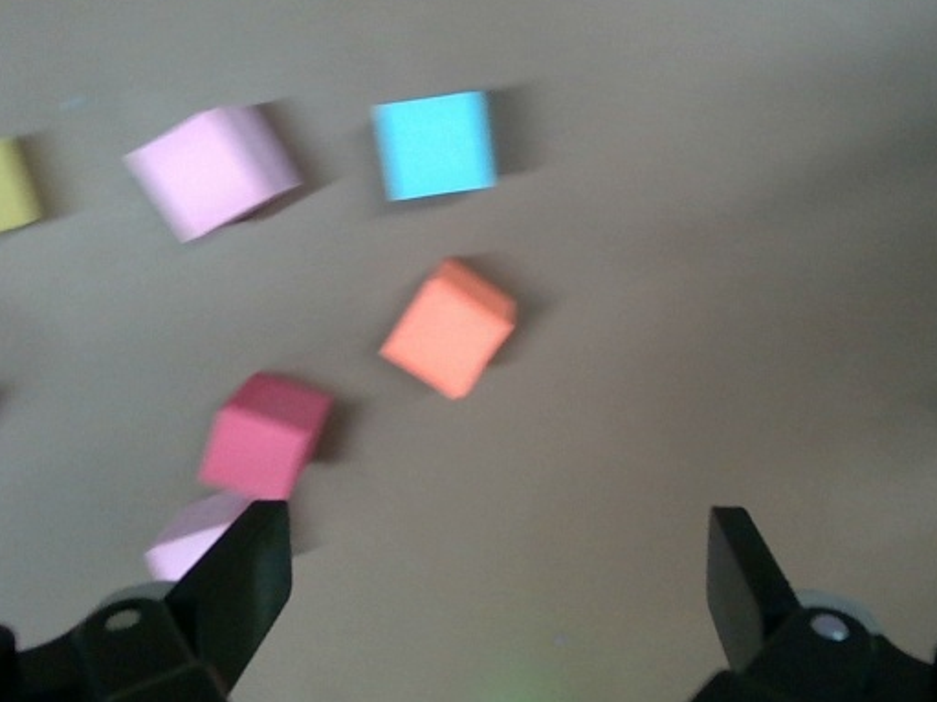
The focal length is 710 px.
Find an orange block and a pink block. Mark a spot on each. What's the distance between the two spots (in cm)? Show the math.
Orange block: pixel (459, 316), depth: about 46.2 cm
Pink block: pixel (219, 165), depth: about 43.6 cm
Offset across the image: about 17.3 cm
Depth offset = 46.2 - 43.6 = 2.6 cm
Total distance = sqrt(offset across the image^2 + depth offset^2) = sqrt(17.3^2 + 2.6^2) = 17.5 cm
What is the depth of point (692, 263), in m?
0.519
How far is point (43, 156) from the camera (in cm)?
49.1
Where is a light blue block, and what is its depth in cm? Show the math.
Location: (435, 145)
Opposite edges: (380, 153), (489, 138)
Span in the image = sqrt((489 - 380)^2 + (153 - 138)^2) = 110 px
True span: about 6.8 cm
Distance = focal length * true span / span in the image = 710 * 6.8 / 110 = 43.9 cm
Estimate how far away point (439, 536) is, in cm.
56.7
